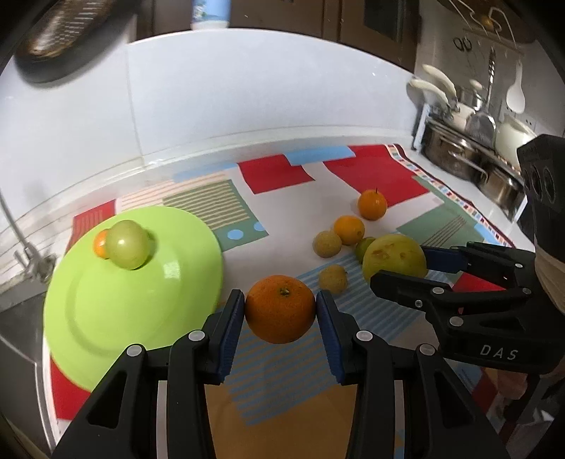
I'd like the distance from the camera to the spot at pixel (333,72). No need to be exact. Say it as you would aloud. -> thirty-two centimetres
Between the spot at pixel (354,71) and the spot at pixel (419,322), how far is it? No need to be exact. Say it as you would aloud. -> forty-six centimetres
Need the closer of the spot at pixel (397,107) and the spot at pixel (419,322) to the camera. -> the spot at pixel (419,322)
